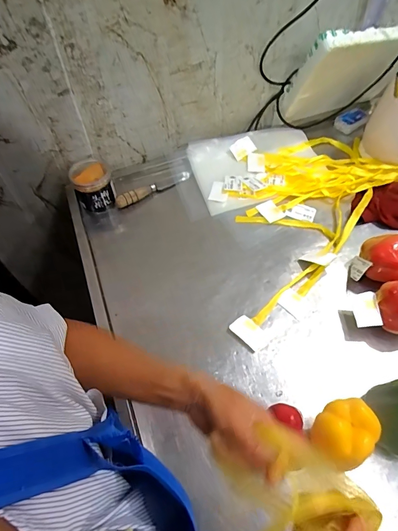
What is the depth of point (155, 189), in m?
0.796
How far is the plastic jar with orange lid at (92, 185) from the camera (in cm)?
77.9
